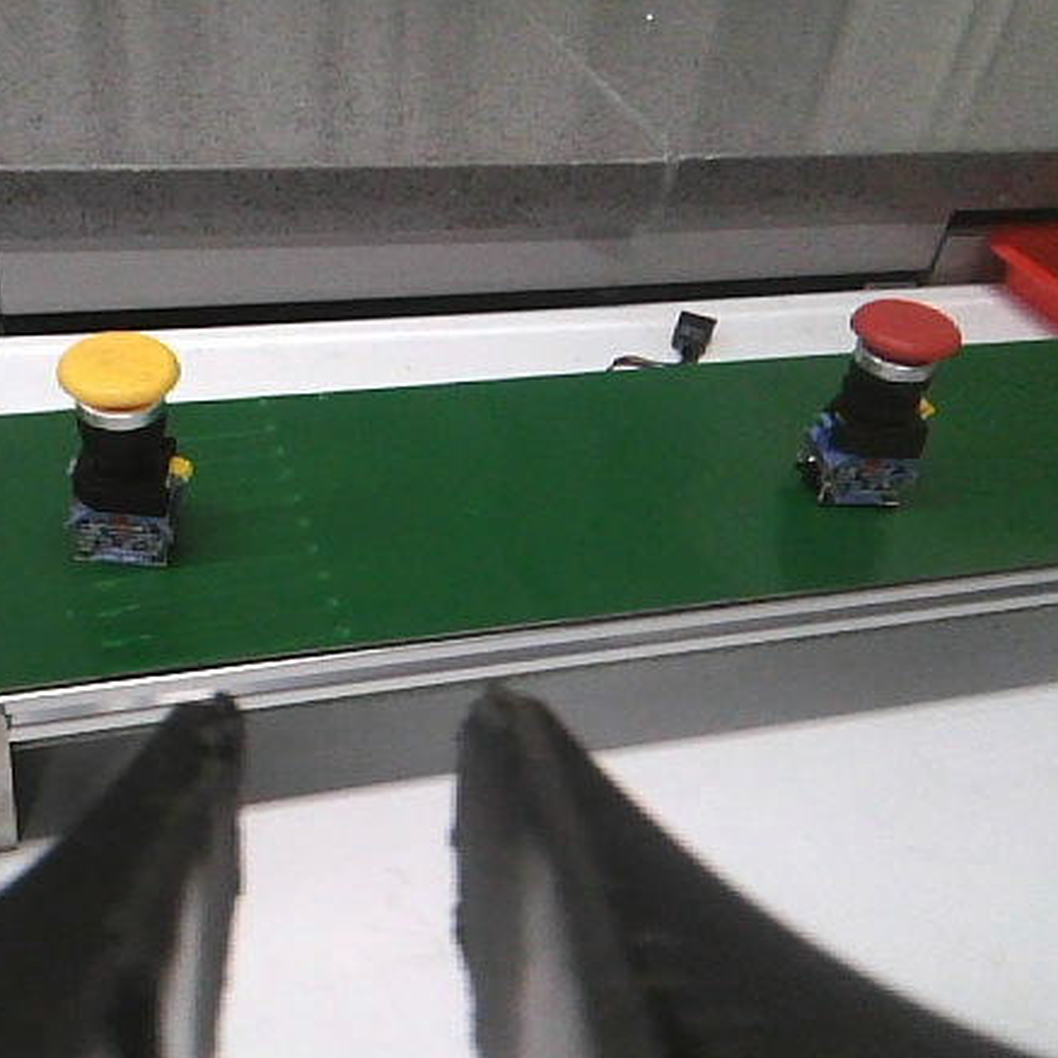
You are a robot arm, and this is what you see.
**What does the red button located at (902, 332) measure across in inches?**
1.5 inches

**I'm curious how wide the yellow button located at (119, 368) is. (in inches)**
1.4 inches

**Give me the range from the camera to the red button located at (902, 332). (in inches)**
17.0 inches

